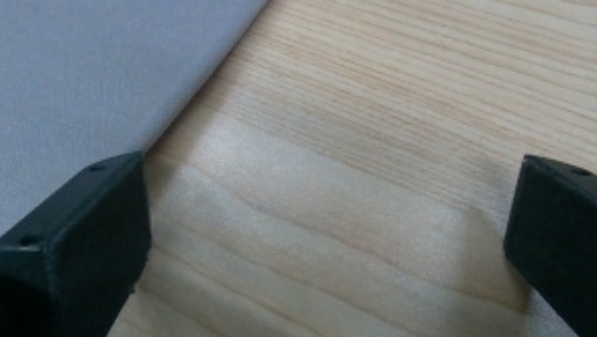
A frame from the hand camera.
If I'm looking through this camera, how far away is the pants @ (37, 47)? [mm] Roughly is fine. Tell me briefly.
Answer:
126 millimeters or so.
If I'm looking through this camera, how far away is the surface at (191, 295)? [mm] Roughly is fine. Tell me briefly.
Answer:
96 millimeters or so.
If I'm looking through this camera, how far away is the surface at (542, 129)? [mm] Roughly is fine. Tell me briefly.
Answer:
118 millimeters or so.
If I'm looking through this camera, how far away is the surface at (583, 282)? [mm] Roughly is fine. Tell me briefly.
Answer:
73 millimeters or so.
